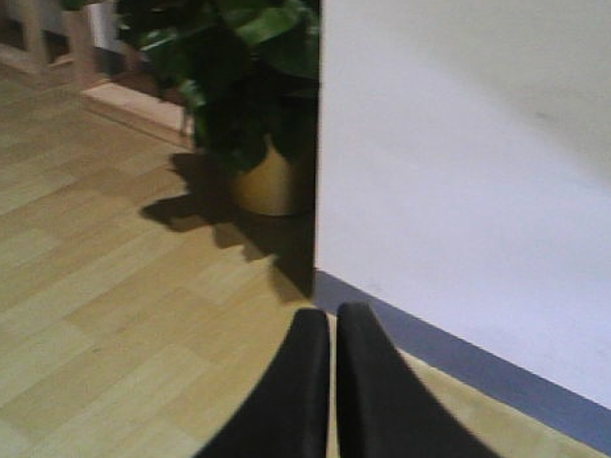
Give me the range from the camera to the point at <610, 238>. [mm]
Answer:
1044mm
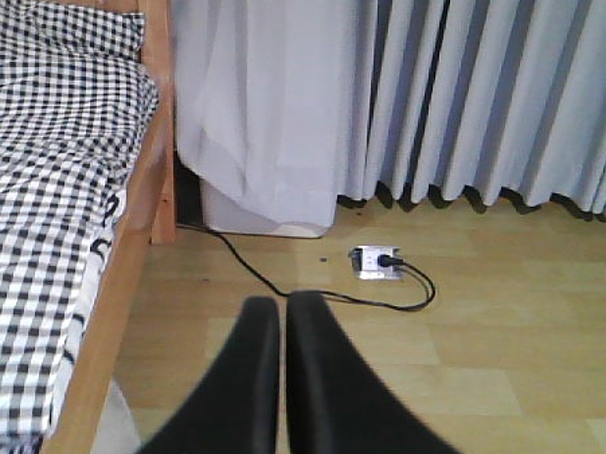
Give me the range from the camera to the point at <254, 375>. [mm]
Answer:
90mm
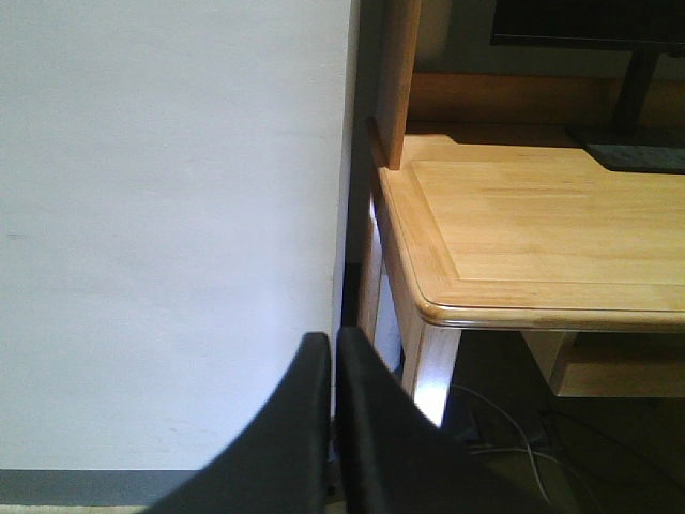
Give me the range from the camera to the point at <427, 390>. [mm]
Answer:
540mm
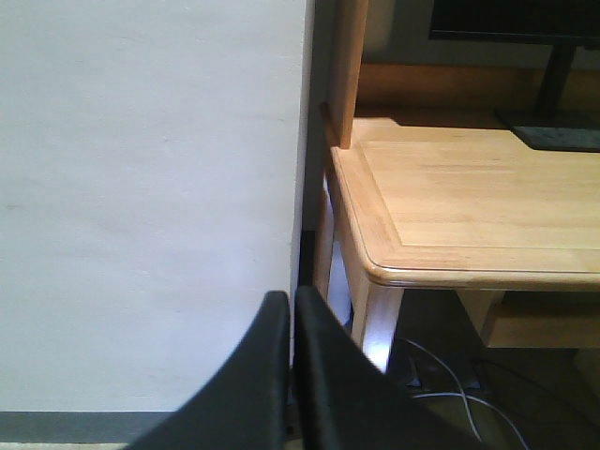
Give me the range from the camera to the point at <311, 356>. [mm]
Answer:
87mm
